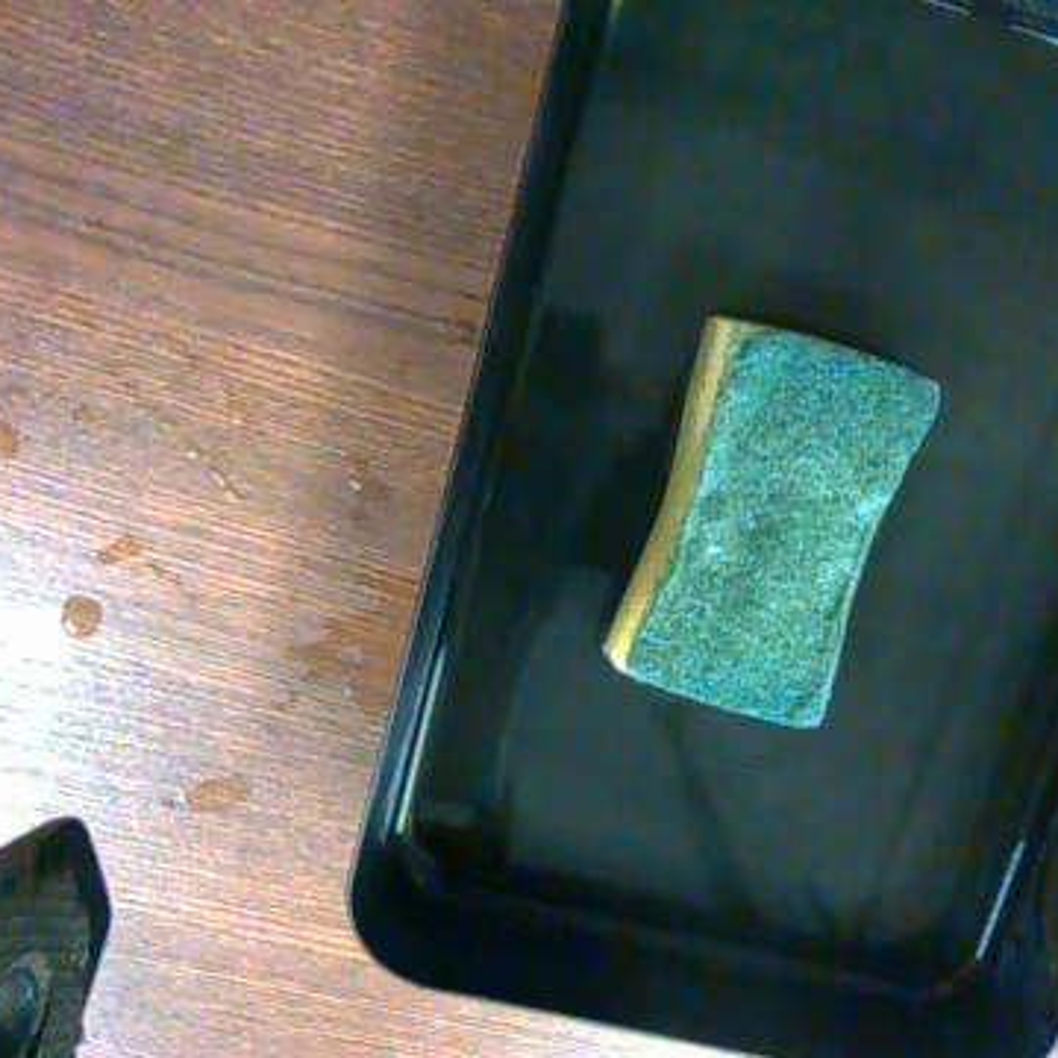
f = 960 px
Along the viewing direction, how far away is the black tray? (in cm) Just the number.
24.7
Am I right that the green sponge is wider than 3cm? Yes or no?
yes
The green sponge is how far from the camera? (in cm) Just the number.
23.1
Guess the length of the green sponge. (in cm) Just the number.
9.4
